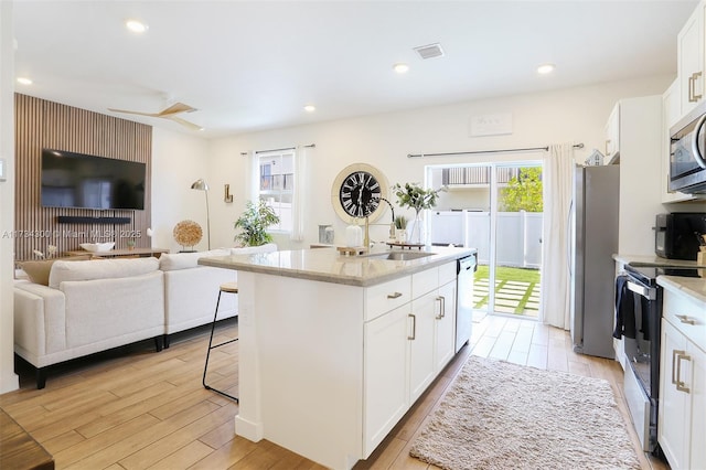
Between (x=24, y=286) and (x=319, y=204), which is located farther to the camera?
(x=319, y=204)

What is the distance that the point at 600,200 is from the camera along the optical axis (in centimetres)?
315

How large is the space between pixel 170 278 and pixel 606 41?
4310mm

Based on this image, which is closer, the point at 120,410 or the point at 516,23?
the point at 120,410

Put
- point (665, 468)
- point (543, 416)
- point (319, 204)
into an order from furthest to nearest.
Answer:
point (319, 204) → point (543, 416) → point (665, 468)

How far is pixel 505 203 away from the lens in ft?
15.5

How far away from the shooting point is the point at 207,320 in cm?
356

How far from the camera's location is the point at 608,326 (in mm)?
3172

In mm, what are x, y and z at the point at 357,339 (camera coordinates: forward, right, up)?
(1648, 23, -477)

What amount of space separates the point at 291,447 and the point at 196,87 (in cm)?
405

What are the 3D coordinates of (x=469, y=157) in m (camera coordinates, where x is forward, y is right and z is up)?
(4.63, 1.49, 1.00)

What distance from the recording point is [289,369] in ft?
6.14

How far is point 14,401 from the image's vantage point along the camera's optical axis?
234 cm

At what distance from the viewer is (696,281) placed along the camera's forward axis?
1.65m

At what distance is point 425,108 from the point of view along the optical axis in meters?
4.92

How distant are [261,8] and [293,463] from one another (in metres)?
2.98

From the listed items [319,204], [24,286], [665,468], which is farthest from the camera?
[319,204]

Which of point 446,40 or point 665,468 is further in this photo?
point 446,40

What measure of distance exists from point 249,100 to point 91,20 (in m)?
2.04

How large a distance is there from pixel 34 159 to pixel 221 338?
376 cm

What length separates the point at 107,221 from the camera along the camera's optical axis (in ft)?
18.4

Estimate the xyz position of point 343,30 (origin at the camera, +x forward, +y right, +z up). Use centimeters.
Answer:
(297, -8, 169)

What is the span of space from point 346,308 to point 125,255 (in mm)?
5061
